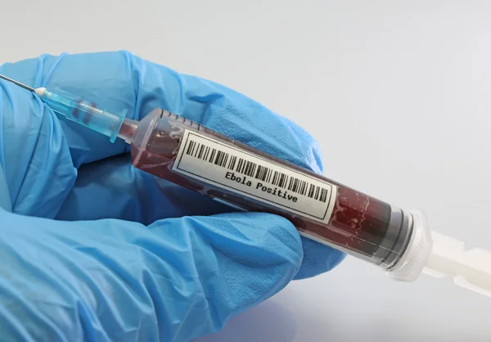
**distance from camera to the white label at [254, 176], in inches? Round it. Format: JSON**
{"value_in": 7}

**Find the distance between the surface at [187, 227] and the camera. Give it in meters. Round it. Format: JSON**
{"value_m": 0.17}

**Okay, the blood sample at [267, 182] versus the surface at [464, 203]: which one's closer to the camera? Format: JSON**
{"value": "blood sample at [267, 182]"}

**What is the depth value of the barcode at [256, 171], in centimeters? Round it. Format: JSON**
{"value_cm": 17}

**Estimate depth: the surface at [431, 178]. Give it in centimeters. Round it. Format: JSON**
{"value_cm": 23}

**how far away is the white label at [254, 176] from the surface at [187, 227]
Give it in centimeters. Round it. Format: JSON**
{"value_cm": 2}

